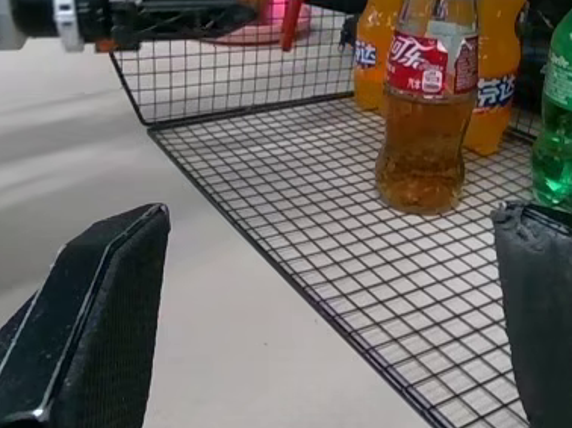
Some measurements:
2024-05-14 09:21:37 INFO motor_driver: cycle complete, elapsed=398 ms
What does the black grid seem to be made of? It seems to be made of black-coated metal wire.
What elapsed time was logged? The logged elapsed time was 398 ms.
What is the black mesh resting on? It is resting on a plain, pale surface.
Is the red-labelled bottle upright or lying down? Standing upright
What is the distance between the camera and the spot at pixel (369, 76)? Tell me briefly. Approximately 48.7 cm.
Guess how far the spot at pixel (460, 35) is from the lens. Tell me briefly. 33.3 cm.
